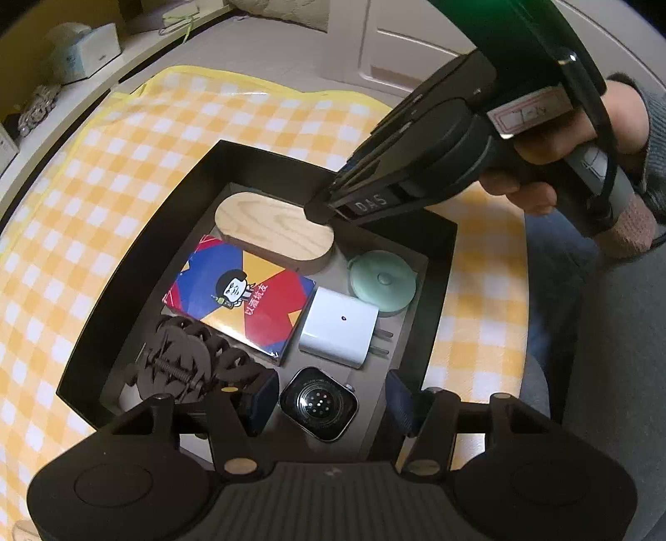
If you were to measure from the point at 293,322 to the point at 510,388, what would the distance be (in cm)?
15.3

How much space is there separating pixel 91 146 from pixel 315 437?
361mm

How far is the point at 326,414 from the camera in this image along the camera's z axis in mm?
185

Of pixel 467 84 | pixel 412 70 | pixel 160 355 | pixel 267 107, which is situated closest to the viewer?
pixel 467 84

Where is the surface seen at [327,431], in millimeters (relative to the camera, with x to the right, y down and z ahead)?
(-3, 79, 182)

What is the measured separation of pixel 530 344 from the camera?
0.799ft

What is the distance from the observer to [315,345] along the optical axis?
19.0cm

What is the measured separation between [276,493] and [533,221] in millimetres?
328

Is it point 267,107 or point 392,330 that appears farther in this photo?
point 267,107

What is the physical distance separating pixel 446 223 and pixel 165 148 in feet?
0.886

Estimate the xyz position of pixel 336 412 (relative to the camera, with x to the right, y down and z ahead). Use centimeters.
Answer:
(0.3, 6.7, 18.6)

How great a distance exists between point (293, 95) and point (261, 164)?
165 mm

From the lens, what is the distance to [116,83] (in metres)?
0.306

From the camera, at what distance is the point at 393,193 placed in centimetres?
11.3

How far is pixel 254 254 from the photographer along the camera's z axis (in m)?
0.218

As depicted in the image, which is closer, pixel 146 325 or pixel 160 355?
pixel 160 355

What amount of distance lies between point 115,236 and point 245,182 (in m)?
0.126

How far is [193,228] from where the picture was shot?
0.209m

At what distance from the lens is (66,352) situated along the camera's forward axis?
0.176 metres

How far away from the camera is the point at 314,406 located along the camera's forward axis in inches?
7.31

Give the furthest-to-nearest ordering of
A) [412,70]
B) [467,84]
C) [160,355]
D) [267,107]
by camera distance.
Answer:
[412,70] > [267,107] > [160,355] > [467,84]

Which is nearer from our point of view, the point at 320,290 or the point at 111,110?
the point at 320,290

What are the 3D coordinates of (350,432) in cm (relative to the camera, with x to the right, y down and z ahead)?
(1.2, 8.3, 19.0)
